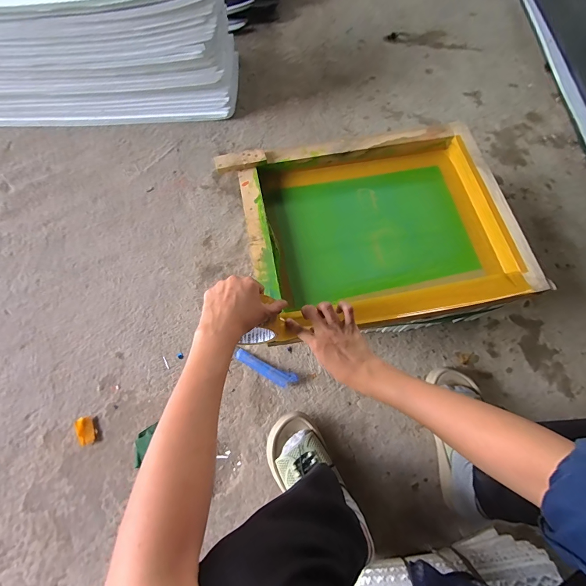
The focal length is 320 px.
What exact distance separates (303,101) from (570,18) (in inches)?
34.29

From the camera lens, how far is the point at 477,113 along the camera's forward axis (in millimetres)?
894

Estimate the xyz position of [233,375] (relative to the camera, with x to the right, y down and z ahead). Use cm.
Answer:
(-11.9, 16.4, 64.5)

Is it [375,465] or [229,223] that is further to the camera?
[229,223]

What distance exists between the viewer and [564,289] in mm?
717

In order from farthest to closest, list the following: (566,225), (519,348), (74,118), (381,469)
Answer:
(74,118)
(566,225)
(519,348)
(381,469)

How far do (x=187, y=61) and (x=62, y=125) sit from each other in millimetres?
429

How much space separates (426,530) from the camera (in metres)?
0.55

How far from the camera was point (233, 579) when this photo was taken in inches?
8.38

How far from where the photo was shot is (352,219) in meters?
0.61

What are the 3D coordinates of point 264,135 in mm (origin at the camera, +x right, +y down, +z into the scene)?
(-76, -423, 869)

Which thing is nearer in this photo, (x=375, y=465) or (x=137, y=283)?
(x=375, y=465)

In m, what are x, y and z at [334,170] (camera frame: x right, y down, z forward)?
(0.082, -0.243, 0.639)

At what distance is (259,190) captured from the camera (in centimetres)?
59.4

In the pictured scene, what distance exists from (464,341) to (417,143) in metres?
0.41

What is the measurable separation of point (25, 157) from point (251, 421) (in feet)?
2.88

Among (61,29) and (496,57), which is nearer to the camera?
(61,29)

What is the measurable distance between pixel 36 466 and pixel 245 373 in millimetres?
409

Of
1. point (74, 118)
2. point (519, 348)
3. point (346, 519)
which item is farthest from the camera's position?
point (74, 118)

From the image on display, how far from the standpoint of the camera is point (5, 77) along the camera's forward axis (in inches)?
28.05

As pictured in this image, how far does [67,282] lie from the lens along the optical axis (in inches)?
28.19

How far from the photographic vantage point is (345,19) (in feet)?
3.44

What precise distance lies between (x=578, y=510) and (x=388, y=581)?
36.6 cm
